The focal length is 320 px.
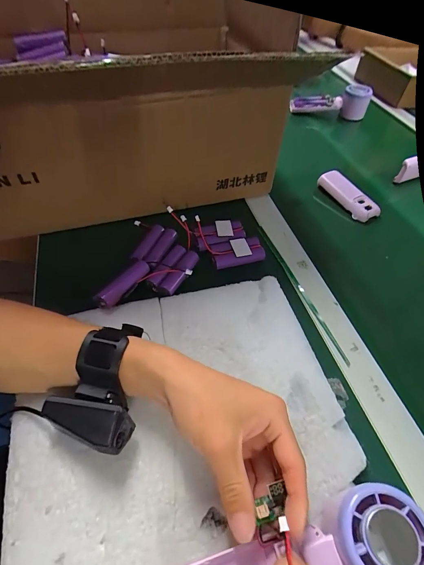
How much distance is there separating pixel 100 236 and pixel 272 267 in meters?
0.242

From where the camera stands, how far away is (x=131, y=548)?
22.4cm

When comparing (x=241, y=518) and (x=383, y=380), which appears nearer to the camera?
(x=241, y=518)

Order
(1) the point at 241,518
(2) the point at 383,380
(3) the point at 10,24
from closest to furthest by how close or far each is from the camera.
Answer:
(1) the point at 241,518 < (2) the point at 383,380 < (3) the point at 10,24

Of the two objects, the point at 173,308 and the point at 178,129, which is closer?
the point at 173,308

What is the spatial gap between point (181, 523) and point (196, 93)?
39.6 cm

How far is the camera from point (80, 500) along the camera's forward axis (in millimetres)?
238

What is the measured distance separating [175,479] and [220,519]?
4.4 cm

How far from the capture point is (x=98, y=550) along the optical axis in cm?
22.2

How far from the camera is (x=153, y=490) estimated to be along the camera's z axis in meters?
0.247

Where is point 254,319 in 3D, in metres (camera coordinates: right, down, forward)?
(0.046, 0.040, 0.347)

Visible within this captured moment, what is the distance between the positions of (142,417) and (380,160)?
97.5 cm

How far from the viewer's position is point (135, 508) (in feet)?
0.782

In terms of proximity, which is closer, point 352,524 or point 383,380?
point 352,524

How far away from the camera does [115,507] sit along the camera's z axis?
0.237m

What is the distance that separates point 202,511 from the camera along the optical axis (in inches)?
9.54

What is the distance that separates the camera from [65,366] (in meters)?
0.255

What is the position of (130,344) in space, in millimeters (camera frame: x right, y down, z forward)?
(-64, 49, 254)

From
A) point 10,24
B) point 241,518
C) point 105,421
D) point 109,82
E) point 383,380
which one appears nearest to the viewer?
point 241,518

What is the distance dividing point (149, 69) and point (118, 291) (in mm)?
209

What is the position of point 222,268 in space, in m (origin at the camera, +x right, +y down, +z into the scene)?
(0.014, -0.018, 0.401)

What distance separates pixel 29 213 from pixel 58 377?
229mm

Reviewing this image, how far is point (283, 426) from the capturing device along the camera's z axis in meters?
0.221
